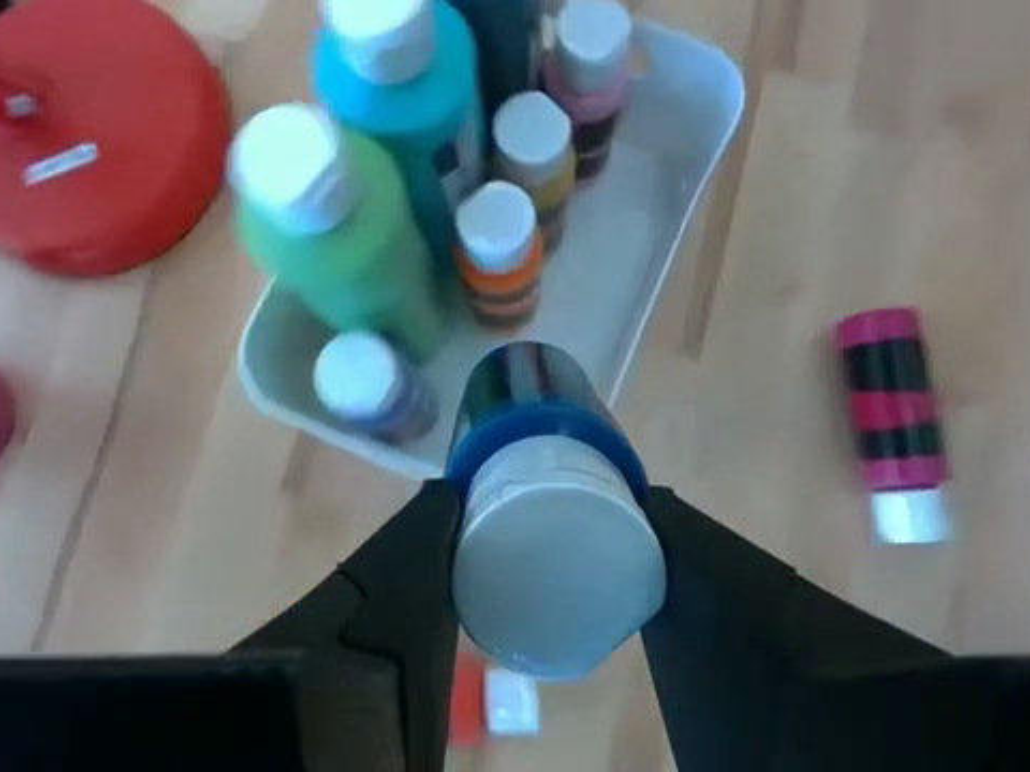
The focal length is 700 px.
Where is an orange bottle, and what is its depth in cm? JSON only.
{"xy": [501, 254], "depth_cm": 23.8}
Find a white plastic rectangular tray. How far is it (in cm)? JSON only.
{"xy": [634, 211], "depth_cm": 33.8}
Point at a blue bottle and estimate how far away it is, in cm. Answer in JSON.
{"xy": [395, 61], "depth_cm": 19.0}
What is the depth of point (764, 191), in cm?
33.9
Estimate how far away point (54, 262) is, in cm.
33.3
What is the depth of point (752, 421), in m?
0.32
